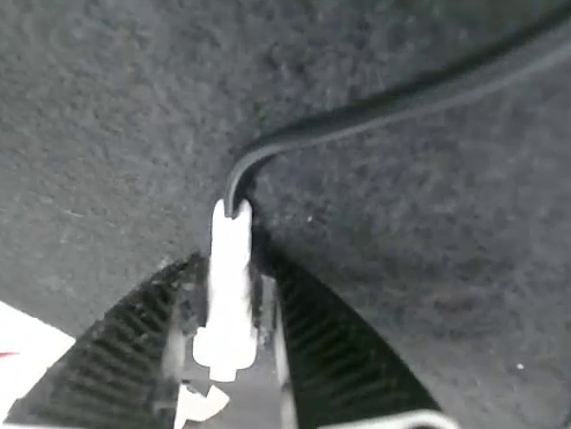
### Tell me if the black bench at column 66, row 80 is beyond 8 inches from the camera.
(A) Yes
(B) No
(B) No

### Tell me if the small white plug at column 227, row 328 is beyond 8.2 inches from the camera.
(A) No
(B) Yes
(A) No

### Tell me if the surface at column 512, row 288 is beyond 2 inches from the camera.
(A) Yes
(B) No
(A) Yes

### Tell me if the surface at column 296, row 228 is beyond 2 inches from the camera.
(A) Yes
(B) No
(A) Yes

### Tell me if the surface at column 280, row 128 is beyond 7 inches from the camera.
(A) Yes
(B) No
(B) No

